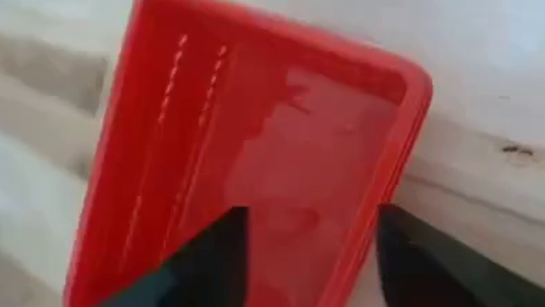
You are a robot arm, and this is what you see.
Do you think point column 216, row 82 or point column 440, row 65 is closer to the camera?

point column 440, row 65

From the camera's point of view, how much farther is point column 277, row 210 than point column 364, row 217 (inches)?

3.5 inches

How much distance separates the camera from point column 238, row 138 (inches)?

9.1 inches

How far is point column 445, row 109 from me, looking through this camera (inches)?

7.5 inches

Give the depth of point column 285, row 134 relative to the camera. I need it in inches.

8.6 inches

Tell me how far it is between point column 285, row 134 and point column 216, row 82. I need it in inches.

1.7 inches

